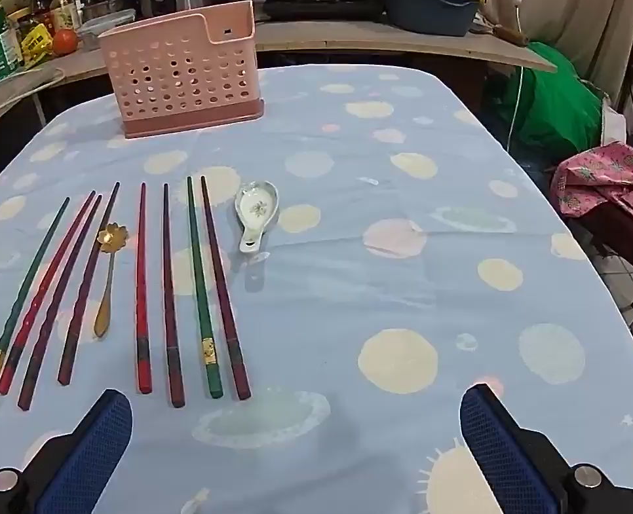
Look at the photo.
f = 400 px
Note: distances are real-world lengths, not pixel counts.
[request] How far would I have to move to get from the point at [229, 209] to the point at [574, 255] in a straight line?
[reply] Around 0.30 m
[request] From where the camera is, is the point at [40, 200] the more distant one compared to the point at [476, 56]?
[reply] Nope
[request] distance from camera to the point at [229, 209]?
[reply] Around 0.35 m
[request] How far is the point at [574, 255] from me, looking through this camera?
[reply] Around 0.30 m
